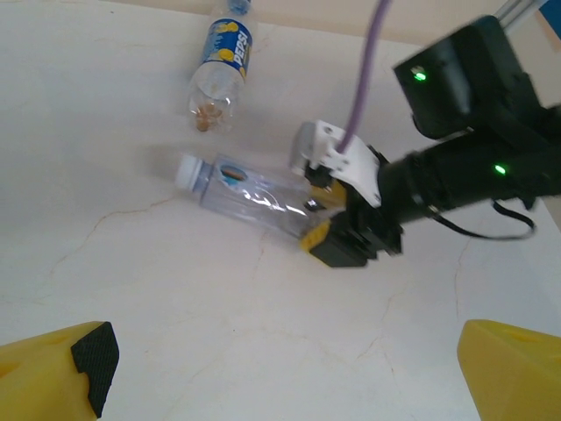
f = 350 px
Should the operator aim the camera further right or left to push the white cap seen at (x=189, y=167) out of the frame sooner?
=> right
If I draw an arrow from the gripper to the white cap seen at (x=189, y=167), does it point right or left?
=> left
